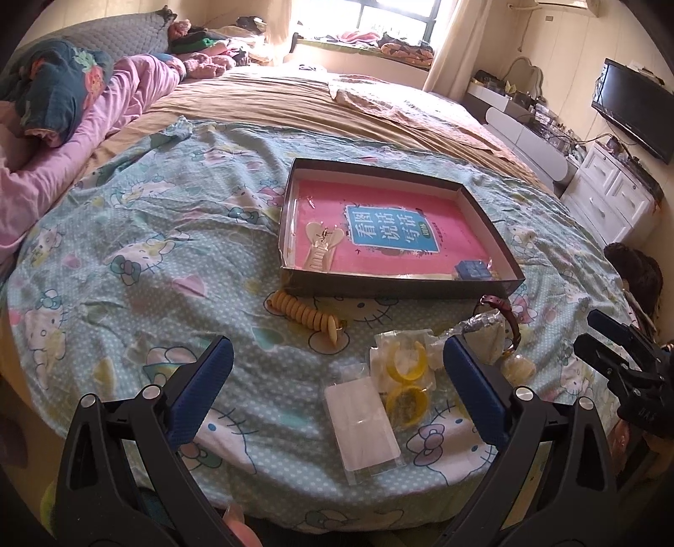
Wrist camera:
Of the spot at (113, 278) and the bed seen at (127, 236), the one in front from the camera's view is the spot at (113, 278).
In the depth comparison of the spot at (259, 104) and the small blue box seen at (472, 270), the closer one is the small blue box seen at (472, 270).
Of the spot at (482, 84) and the shallow cardboard box seen at (405, 290), the one in front from the camera's view is the shallow cardboard box seen at (405, 290).
The image puts the spot at (366, 81) at a depth of 125 cm.
The small blue box seen at (472, 270) lies at a distance from the bed seen at (127, 236) of about 44 cm.
The estimated depth of the spot at (125, 349) from the camera is 17 cm.
Seen from the camera, the spot at (266, 130) lies further off than the spot at (193, 218) by about 22 cm.
